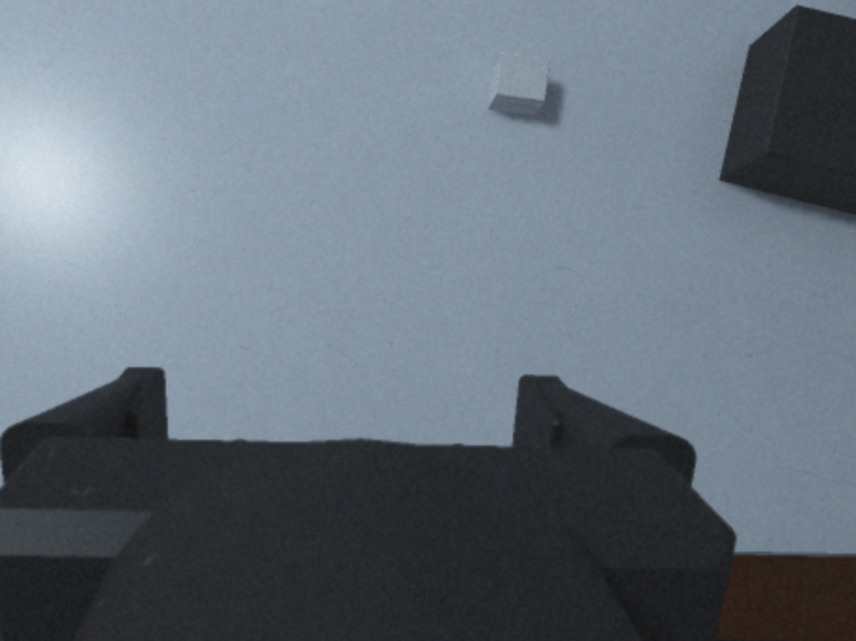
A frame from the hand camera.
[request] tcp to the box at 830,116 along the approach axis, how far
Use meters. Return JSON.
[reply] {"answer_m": 0.222}
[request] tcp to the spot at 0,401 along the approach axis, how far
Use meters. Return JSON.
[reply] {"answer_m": 0.211}
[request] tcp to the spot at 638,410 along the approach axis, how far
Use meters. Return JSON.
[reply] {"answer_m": 0.207}
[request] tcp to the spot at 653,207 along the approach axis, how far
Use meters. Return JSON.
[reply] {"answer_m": 0.249}
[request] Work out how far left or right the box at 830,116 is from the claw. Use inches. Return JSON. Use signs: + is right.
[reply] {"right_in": 9.7}
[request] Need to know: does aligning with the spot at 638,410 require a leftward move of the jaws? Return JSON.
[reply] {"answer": false}
